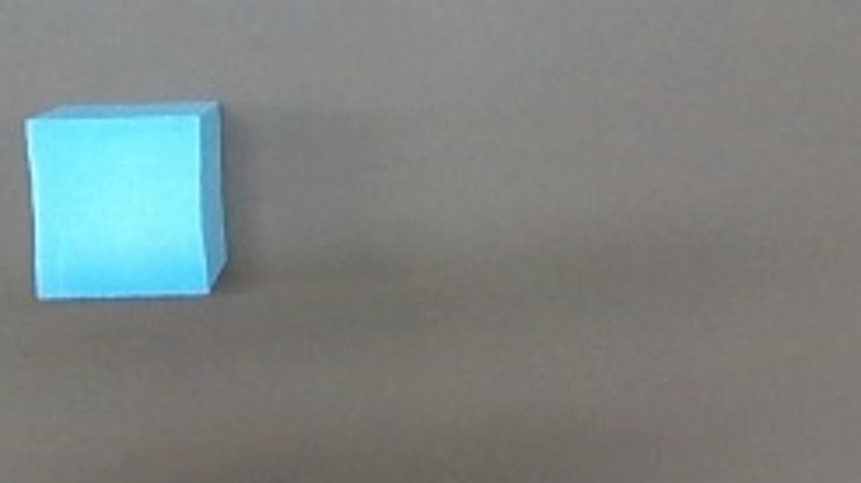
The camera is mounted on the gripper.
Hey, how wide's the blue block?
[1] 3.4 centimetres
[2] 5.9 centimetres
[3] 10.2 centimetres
[2] 5.9 centimetres
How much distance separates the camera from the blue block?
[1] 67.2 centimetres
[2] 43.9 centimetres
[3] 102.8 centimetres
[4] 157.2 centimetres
[2] 43.9 centimetres
